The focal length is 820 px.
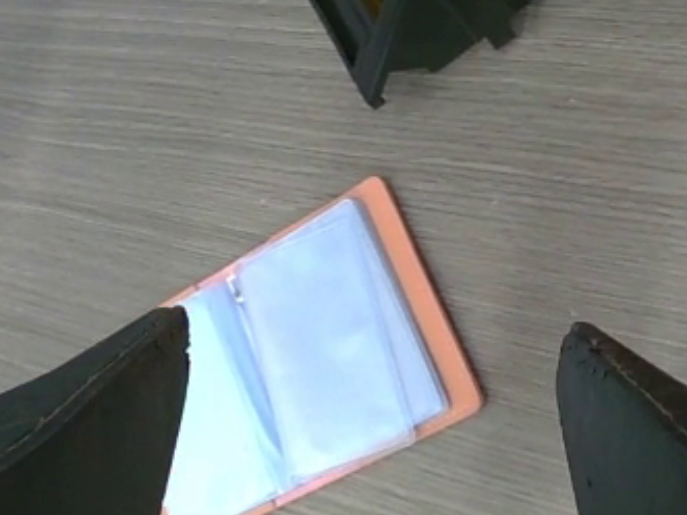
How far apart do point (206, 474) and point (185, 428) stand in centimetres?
2.2

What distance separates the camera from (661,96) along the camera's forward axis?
291 mm

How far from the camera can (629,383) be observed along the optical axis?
4.23 inches

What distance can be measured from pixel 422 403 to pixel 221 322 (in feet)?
0.33

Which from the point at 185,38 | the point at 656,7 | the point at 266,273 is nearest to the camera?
the point at 656,7

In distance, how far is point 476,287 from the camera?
313mm

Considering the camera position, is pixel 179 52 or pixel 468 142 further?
pixel 179 52

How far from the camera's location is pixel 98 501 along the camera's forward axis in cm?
10.8

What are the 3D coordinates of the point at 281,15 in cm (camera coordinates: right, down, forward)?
(-2.8, -11.1, 37.2)

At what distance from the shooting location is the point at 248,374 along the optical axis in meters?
0.34

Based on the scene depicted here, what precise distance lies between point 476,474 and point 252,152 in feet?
0.56

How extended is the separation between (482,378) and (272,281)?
9.6cm

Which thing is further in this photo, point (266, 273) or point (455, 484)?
point (266, 273)

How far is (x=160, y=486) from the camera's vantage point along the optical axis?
0.449 ft

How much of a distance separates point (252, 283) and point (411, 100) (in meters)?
0.10

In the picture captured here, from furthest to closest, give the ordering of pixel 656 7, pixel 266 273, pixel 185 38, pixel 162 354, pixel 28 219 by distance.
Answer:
pixel 28 219
pixel 185 38
pixel 266 273
pixel 656 7
pixel 162 354

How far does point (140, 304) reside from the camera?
1.263 feet

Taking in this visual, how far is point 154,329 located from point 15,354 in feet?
1.02

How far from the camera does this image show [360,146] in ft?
1.13

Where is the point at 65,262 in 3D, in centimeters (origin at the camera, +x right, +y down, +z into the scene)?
(-13.7, 0.2, 40.9)

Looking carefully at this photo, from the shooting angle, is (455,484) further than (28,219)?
No

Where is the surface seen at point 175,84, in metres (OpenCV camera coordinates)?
(-0.081, -0.084, 0.394)

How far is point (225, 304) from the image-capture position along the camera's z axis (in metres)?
0.36
